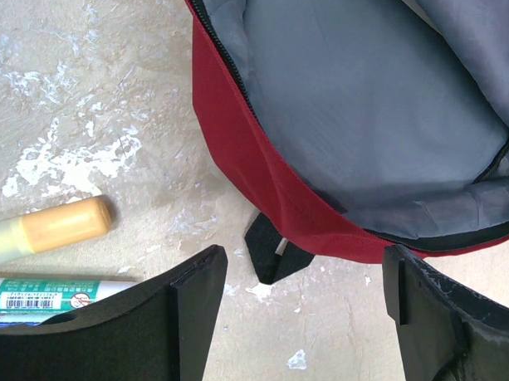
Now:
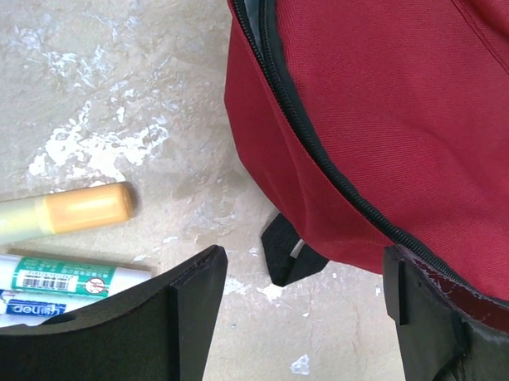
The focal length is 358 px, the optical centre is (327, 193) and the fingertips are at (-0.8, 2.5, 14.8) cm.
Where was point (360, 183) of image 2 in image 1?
[329, 175]
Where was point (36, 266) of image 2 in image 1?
[18, 287]
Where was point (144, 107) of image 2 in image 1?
[113, 119]
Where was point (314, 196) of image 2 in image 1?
[286, 192]
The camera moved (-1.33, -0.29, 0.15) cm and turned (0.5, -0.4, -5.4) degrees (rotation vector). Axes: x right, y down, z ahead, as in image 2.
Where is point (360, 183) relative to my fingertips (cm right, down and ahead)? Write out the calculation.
Match in image 1: (329, 175)
Lens distortion: small
With the camera's turn undone = (329, 175) rotated by (-0.5, 0.4, 5.4) degrees = (333, 179)
Disparity in x = 333 - 360 = -27 px
Pixels from centre = 333 - 327 = 6 px
Depth = (focal length · move right - pixels from centre · move ahead) / disparity = (358 · (-1.33) - 6 · 0.15) / (-27) = (-476.14 - 0.9) / (-27) = -477.04 / (-27) = 17.7 cm
Right of the camera = (x - centre x) · depth / focal length = (360 - 327) · 17.7 / 358 = 1.6 cm
Down from the camera = (y - centre y) · depth / focal length = (183 - 193) · 17.7 / 358 = -0.5 cm
Offset = (right, down, depth) - fingertips = (1.6, -0.5, 17.7) - (-0.8, 2.5, 14.8) = (2.4, -3.0, 2.9) cm
Between the fingers? no
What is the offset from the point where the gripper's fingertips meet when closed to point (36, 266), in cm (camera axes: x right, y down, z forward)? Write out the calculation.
Match in image 1: (18, 287)
Lens distortion: small
With the camera's turn undone = (18, 287) rotated by (-0.5, 0.4, 5.4) degrees = (14, 260)
Disparity in x = 14 - 36 = -22 px
Pixels from centre = 14 - 327 = -313 px
Depth = (focal length · move right - pixels from centre · move ahead) / disparity = (358 · (-1.33) - (-313) · 0.15) / (-22) = (-476.14 - (-46.95)) / (-22) = -429.19 / (-22) = 19.5 cm
Right of the camera ≈ -16.1 cm
Down from the camera ≈ 4.1 cm
Offset = (right, down, depth) - fingertips = (-16.1, 4.1, 19.5) - (-0.8, 2.5, 14.8) = (-15.3, 1.6, 4.7) cm
Between the fingers? no
